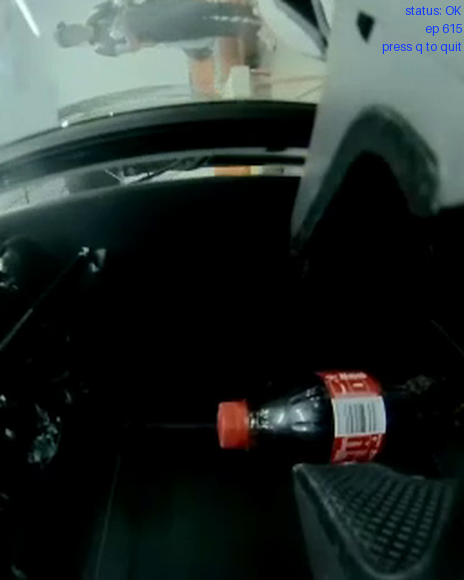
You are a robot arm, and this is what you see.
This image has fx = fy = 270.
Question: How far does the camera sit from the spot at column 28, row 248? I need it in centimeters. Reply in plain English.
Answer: Looks like 22.2 centimetres.

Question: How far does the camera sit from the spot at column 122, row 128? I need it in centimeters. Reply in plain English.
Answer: Depth: 20.4 centimetres.

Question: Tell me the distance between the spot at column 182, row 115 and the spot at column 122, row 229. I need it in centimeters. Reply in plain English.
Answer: About 10.9 centimetres apart.

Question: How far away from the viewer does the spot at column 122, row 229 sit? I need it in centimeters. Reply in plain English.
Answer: Somewhere near 24.1 centimetres.

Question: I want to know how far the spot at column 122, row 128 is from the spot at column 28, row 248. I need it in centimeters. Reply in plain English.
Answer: Just about 14.0 centimetres.

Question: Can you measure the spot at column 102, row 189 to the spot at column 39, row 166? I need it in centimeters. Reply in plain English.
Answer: They're about 6.3 centimetres apart.

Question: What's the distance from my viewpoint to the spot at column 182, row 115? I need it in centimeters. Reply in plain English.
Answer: The depth is 21.3 centimetres.

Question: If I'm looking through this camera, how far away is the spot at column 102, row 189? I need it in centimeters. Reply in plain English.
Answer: The spot at column 102, row 189 sits about 22.5 centimetres away.

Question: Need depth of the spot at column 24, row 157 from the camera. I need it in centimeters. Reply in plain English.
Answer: Its depth is about 19.2 centimetres.

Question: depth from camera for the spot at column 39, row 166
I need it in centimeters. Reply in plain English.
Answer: It's 20.3 centimetres away.

